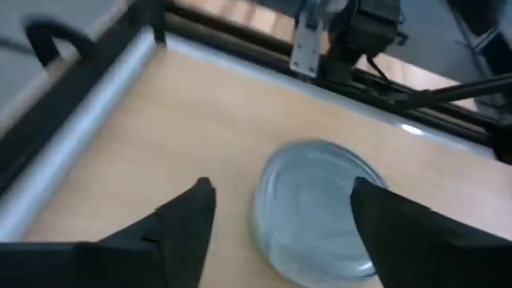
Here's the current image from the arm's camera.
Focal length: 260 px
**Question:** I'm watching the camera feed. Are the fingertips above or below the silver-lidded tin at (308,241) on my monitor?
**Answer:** above

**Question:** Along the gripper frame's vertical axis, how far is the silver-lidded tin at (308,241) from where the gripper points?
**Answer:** 34 mm down

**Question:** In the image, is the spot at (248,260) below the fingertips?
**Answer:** yep

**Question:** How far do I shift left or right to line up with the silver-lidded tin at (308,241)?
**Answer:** 15 mm right

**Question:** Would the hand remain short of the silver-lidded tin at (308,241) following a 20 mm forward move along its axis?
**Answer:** nope

